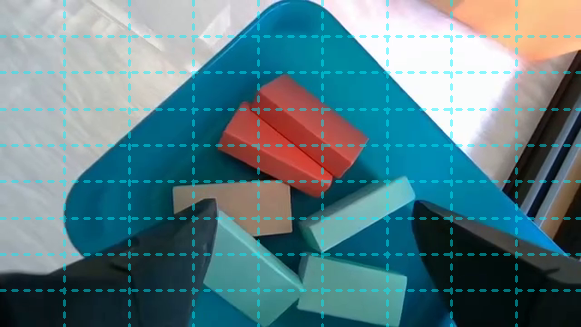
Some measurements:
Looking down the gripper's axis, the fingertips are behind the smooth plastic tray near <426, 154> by 38 millimeters.
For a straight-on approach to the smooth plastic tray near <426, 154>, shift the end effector 56 millimeters right and 10 millimeters up.
